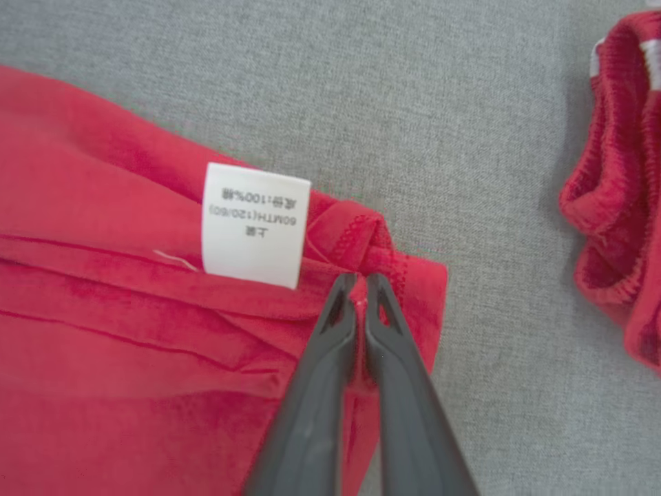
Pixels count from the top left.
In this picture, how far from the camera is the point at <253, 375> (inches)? 4.4 in
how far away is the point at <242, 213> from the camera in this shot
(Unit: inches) 3.6 in
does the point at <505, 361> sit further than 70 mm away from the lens yes
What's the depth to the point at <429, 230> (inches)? 4.9 in
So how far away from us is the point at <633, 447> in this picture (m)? 0.120 m
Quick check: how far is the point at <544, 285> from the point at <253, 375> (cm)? 11.2 cm
